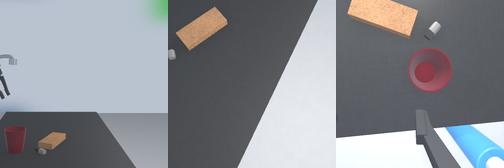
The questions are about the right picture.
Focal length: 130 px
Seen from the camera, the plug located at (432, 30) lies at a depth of 30.7 cm.
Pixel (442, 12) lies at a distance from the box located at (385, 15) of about 14.0 cm.
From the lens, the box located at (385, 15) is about 29.0 cm away.
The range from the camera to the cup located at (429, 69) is 32.3 cm.
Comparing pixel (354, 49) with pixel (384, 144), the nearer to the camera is pixel (354, 49).
